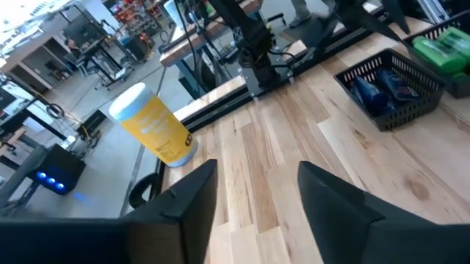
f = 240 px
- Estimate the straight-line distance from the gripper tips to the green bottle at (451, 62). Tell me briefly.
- I estimate 16.5 in.
